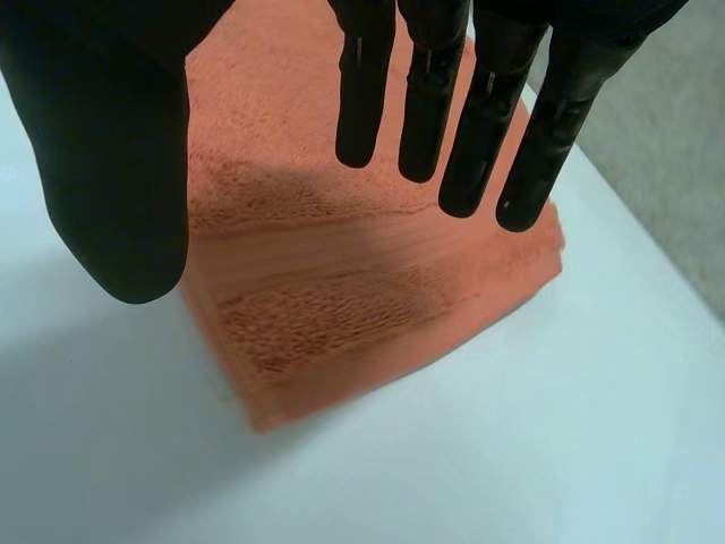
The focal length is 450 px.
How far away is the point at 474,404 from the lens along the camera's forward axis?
0.643 ft

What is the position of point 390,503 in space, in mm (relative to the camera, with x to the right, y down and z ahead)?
(11, 79, 149)

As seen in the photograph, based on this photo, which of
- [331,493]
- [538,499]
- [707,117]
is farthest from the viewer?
[707,117]

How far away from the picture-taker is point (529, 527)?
0.579 ft

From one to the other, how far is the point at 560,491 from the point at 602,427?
6.5cm

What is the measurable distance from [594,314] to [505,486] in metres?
0.184

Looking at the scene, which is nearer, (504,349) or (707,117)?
(504,349)

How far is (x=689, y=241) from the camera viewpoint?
564 mm

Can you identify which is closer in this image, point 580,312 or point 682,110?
point 580,312

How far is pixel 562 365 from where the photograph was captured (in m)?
0.254

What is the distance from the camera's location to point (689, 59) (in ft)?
1.732

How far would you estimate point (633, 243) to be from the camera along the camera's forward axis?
51.2cm

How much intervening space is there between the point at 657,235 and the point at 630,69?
0.216 meters

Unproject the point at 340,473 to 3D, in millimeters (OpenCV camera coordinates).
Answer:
(-6, 68, 147)

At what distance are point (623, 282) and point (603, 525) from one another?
26.0 centimetres

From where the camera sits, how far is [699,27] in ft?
1.693

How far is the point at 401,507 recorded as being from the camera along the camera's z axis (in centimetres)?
15.1

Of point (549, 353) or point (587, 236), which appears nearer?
point (549, 353)

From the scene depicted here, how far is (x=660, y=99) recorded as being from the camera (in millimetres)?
552

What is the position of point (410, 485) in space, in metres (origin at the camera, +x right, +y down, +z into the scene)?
(0.018, 0.077, 0.157)

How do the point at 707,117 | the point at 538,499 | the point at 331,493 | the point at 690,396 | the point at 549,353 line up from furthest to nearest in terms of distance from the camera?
the point at 707,117, the point at 690,396, the point at 549,353, the point at 538,499, the point at 331,493

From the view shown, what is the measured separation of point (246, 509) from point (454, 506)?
0.078 m

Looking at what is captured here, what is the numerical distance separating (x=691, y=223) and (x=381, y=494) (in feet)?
1.959
